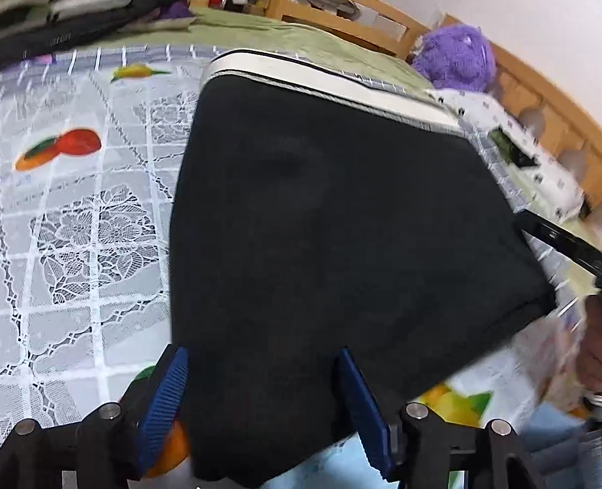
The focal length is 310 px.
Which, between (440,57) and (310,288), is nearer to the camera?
(310,288)

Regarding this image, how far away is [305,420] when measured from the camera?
0.359ft

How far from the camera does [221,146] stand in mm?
173

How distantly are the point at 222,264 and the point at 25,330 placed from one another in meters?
0.111

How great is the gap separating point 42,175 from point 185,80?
0.729 ft

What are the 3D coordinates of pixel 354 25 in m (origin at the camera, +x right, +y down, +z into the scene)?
(0.252, -0.912, 1.026)

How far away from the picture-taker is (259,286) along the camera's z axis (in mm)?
137

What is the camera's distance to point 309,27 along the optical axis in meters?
0.914

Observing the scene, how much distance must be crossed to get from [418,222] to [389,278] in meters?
0.055

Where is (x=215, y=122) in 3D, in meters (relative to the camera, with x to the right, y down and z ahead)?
(-0.053, -0.080, 0.182)

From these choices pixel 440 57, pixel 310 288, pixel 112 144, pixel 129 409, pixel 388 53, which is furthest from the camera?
pixel 388 53

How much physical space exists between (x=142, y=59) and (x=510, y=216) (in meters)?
0.523

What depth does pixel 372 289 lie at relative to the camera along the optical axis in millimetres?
154

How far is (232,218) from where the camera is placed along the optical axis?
0.151m

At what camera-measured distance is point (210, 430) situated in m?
0.100

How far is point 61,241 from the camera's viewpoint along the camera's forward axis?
14.3 centimetres

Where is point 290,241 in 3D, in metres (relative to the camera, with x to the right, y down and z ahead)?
(-0.005, -0.002, 0.153)

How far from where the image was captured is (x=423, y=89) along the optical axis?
0.977 metres

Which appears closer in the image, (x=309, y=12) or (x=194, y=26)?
(x=194, y=26)

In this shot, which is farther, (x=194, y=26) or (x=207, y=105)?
(x=194, y=26)

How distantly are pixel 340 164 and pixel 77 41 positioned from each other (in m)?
0.568

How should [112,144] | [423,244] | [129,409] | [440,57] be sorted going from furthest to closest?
[440,57] > [112,144] > [423,244] > [129,409]

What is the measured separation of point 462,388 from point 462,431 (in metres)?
0.137
